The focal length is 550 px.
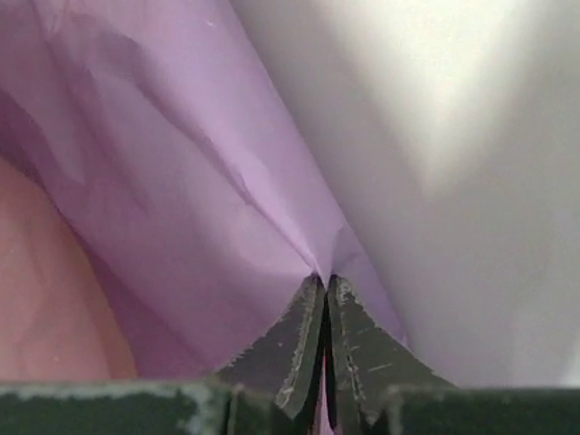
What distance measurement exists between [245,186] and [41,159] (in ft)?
0.30

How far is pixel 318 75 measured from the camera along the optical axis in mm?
181

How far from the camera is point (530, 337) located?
14.4cm

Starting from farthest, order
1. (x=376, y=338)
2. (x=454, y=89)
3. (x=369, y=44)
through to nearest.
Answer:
1. (x=369, y=44)
2. (x=454, y=89)
3. (x=376, y=338)

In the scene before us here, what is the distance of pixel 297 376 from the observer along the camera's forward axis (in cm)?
8.2

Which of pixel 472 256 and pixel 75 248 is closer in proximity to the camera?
pixel 472 256

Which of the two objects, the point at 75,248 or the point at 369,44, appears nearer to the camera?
the point at 369,44

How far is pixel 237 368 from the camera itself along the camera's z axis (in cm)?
8.5

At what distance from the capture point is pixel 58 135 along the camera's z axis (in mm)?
192

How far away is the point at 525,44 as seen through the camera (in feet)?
0.40

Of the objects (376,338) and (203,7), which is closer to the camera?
(376,338)

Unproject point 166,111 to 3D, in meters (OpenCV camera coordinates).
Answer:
(-0.035, -0.031, 0.163)

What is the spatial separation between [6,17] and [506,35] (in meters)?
0.16

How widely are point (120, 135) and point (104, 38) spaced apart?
2.9 centimetres

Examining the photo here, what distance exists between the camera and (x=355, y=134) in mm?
176

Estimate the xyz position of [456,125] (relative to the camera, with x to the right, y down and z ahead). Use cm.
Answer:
(4.5, -2.5, 14.5)

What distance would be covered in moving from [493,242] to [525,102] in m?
0.04

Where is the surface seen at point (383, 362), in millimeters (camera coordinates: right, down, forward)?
(15, 23, 85)

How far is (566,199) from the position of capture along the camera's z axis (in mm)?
123

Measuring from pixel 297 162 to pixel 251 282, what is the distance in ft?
0.12

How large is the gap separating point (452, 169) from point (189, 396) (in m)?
0.13

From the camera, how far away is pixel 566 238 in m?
0.13

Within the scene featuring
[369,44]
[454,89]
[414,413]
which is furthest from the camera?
[369,44]
